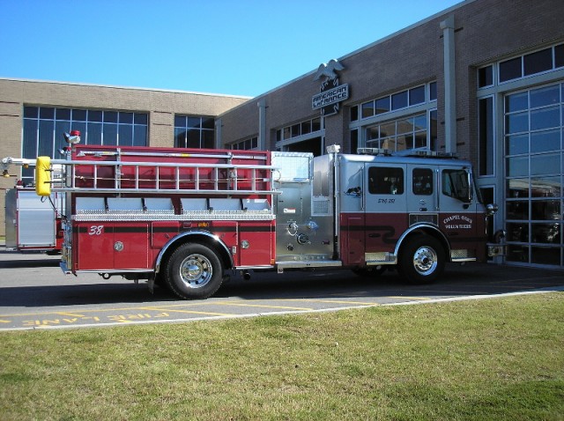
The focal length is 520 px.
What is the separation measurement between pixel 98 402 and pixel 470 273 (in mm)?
10684

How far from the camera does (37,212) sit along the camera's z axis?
55.0 feet

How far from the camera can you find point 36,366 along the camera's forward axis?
4.88 m

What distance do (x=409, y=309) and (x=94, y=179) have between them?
554 cm

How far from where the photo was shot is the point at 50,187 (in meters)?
8.43

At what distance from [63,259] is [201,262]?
2415 millimetres

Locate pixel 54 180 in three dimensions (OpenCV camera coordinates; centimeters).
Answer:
(-392, -52, 891)

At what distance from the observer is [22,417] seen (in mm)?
3744

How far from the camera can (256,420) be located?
12.2 feet

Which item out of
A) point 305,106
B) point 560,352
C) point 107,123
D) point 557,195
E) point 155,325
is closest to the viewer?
point 560,352

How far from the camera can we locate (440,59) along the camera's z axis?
16375 mm

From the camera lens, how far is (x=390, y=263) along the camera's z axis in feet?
34.4

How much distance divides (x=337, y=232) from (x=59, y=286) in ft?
20.3

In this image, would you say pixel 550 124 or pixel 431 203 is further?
pixel 550 124

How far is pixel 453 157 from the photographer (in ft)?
39.1

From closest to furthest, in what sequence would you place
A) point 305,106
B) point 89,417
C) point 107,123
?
1. point 89,417
2. point 305,106
3. point 107,123

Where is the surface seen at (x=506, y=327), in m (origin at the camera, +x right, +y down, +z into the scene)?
(2.82, 1.47, 6.50)

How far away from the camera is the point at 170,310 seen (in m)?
8.14

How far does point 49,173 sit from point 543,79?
12.2 m

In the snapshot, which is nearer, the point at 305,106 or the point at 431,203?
the point at 431,203

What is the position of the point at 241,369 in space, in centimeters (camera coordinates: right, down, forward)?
(-38, 150, 488)

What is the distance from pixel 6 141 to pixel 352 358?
33.2m

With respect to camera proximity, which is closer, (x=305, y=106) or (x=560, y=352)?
(x=560, y=352)
